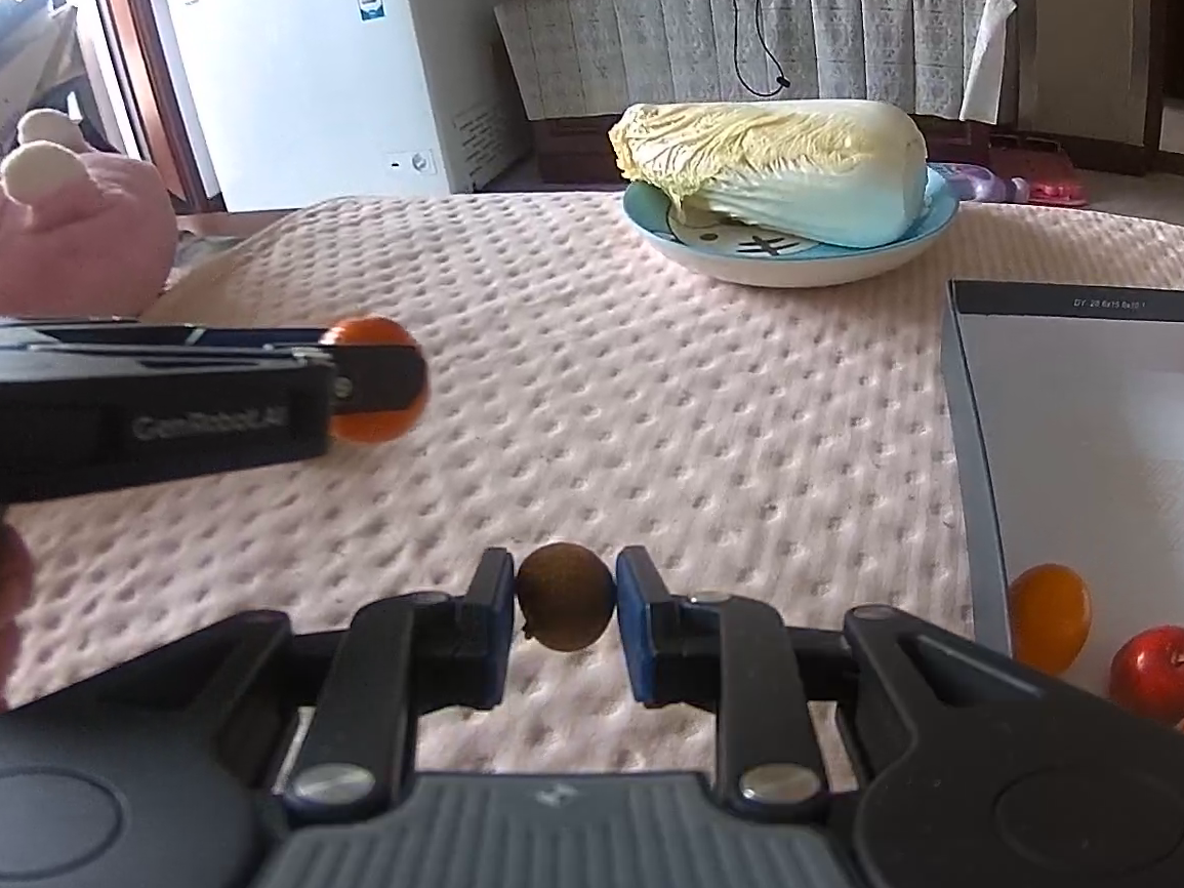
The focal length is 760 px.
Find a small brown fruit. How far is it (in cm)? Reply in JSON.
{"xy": [566, 596], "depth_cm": 12.2}
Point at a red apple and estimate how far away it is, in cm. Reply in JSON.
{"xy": [1158, 673], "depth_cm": 14.4}
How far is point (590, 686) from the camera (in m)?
0.218
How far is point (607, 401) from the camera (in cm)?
34.3
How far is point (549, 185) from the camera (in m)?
2.027
